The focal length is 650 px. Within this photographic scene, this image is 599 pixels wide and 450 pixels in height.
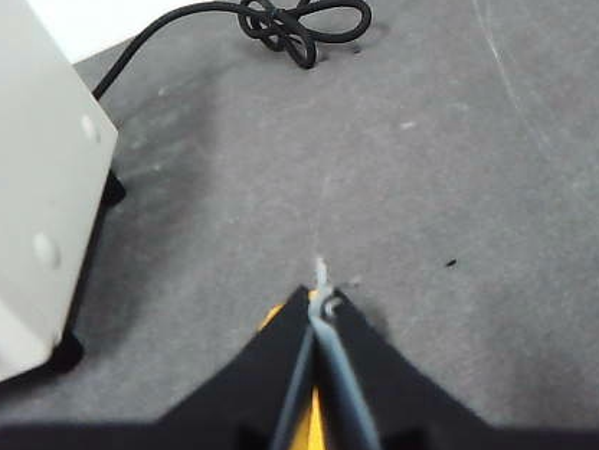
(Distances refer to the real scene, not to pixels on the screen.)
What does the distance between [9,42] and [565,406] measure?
32.9 cm

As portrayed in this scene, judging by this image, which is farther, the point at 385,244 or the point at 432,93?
the point at 432,93

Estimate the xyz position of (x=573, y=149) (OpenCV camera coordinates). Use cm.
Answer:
(13.3, -3.7, 31.0)

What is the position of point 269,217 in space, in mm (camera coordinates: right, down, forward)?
(-17, -5, 370)

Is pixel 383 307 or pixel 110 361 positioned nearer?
pixel 383 307

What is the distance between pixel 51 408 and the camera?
0.326 meters

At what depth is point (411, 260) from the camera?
0.300 m

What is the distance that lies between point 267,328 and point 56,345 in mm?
232

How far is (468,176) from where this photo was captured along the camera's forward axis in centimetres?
32.7

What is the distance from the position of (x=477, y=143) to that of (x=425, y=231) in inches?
2.63

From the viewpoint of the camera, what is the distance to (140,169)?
48.1 centimetres

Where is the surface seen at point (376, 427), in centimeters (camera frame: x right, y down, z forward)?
(0.9, 2.4, 8.0)

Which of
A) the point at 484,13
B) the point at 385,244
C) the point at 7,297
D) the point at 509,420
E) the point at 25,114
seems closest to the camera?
the point at 509,420

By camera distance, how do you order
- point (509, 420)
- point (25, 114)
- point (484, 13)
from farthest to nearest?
point (484, 13)
point (25, 114)
point (509, 420)

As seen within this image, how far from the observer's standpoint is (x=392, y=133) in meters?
0.382

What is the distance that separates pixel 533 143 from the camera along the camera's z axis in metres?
0.324

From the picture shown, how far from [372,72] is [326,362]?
36.5cm

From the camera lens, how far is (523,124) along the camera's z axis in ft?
1.108

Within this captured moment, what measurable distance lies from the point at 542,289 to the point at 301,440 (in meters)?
0.177

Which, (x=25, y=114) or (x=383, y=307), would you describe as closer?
(x=383, y=307)

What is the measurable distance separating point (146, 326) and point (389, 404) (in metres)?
0.274

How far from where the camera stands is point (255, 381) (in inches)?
3.57

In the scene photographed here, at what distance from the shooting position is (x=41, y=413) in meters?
0.327
